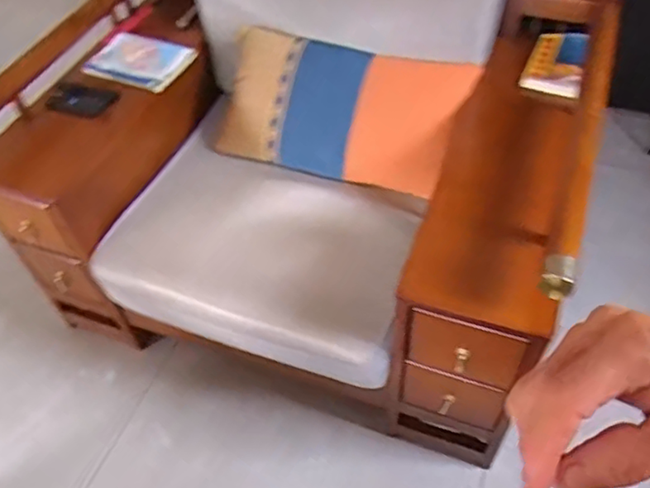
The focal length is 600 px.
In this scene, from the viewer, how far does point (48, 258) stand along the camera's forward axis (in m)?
1.319

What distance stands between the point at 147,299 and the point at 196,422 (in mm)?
370

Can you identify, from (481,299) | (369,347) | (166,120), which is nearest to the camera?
(481,299)

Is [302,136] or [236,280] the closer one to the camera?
[236,280]

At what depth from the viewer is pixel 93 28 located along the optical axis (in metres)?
1.426

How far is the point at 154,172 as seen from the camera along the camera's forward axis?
4.320 ft

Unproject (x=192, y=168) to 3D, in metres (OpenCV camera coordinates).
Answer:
(-0.281, -0.160, 1.260)

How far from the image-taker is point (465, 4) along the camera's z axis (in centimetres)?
116.4

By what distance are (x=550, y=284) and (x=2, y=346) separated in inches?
54.28

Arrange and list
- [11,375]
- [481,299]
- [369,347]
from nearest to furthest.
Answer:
[481,299]
[369,347]
[11,375]

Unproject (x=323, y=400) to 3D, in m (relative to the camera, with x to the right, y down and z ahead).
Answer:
(-0.003, 0.355, 1.347)

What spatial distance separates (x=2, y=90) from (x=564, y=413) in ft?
4.057

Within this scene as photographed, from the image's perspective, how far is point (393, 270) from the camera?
3.734 ft

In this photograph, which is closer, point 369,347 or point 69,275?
point 369,347

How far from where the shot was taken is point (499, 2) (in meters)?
1.139

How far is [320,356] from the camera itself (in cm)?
110.9

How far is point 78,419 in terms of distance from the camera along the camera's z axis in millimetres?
1437

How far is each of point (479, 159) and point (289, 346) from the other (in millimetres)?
531

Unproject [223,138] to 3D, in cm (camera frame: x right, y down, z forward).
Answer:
(-23.3, -24.3, 137.4)

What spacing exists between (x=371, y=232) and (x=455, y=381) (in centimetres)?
33.4

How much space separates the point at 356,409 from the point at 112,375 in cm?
63.2

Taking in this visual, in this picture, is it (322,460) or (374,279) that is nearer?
(374,279)

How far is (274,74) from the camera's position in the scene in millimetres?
1334
